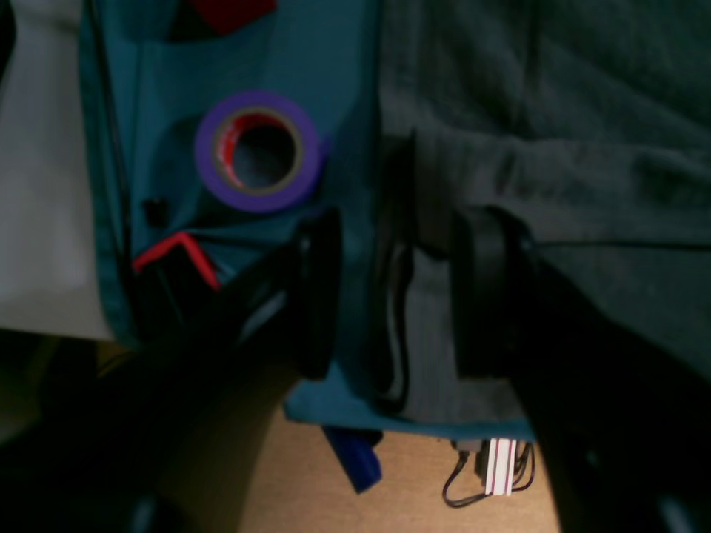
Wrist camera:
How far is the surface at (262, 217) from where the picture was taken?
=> 191 millimetres
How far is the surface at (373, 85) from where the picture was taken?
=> 189 millimetres
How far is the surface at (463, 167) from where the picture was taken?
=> 177 millimetres
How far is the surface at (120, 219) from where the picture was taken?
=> 199 millimetres
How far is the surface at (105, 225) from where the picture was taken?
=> 203 millimetres
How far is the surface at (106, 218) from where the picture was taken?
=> 203 millimetres
